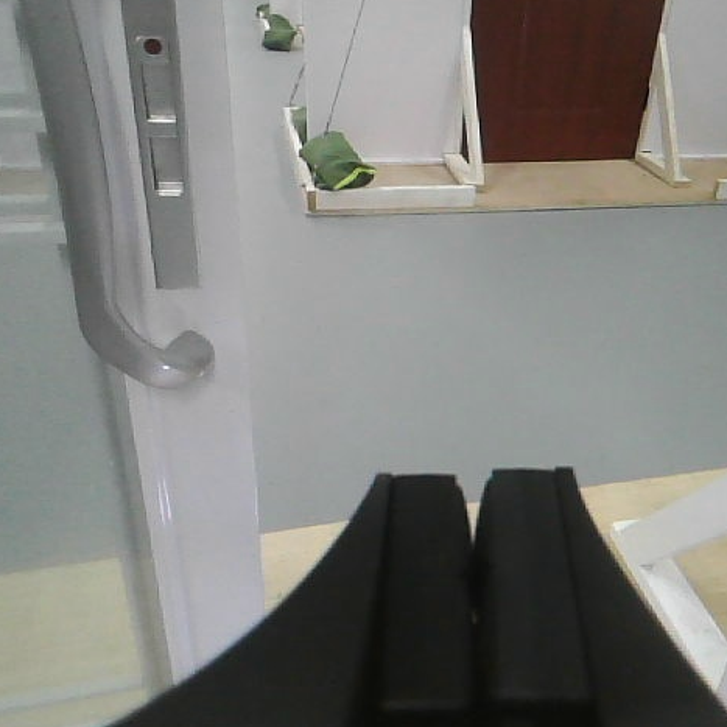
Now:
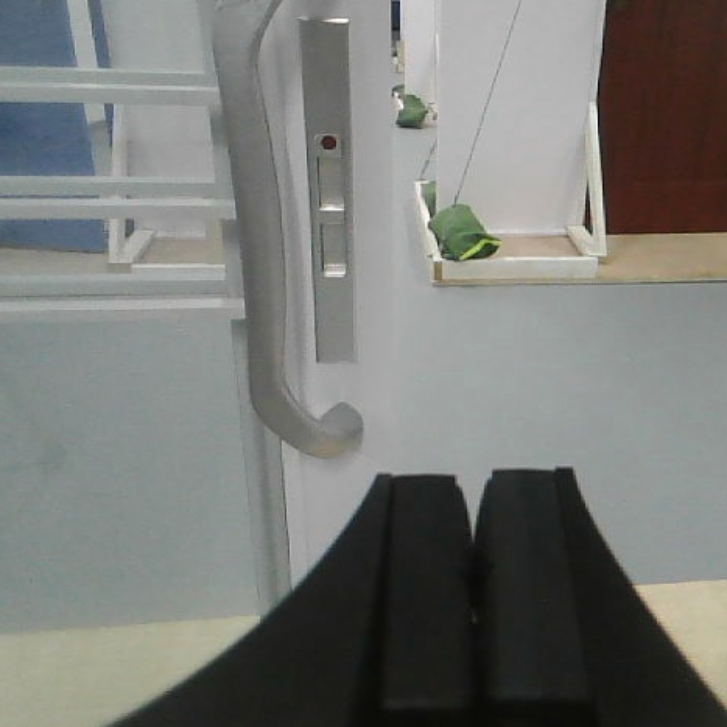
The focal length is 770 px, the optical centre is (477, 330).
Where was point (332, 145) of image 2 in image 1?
[157, 49]
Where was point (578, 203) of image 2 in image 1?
[454, 131]
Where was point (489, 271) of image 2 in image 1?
[365, 201]
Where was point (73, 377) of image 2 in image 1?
out of view
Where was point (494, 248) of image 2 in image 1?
[369, 177]
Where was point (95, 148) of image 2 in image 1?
out of view
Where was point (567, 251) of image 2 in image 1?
[444, 180]
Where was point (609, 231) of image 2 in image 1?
[486, 159]
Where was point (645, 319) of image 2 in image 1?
[521, 247]
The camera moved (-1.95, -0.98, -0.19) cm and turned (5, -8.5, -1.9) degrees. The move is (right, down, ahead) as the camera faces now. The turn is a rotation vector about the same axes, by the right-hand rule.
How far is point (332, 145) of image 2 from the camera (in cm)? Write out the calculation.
Match in image 1: (157, 49)
Lens distortion: small
Corrected for the turn = (157, 49) rotated by (-5, 8.5, 1.9) degrees = (298, 126)
Disparity in x = 298 − 332 = -34 px
Pixels from centre = 298 − 477 = -179 px
Depth = (focal length × move right − pixels from centre × move ahead) ÷ disparity = (770 × (-1.95) − (-179) × (-0.19)) ÷ (-34) = (-1501.5 − 34.01) ÷ (-34) = -1535.51 ÷ (-34) = 45.2 cm
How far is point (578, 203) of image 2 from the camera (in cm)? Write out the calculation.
Match in image 1: (454, 131)
Lens distortion: small
Corrected for the turn = (454, 131) rotated by (-5, 8.5, 1.9) degrees = (574, 201)
Disparity in x = 574 − 578 = -4 px, too small to triangulate
Estimated depth ≈ 328.1 cm
